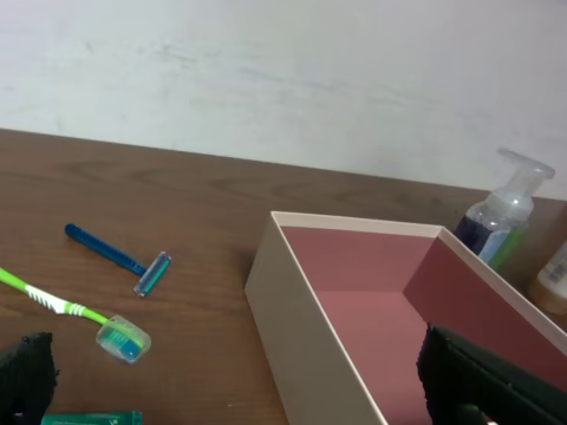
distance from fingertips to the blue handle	0.306 m
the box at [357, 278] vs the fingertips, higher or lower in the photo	higher
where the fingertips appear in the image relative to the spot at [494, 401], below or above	above
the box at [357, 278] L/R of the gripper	right
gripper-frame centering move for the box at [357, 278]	right: 0.135 m and down: 0.169 m
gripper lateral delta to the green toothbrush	left: 0.080 m
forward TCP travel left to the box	0.266 m
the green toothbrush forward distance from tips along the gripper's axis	0.146 m
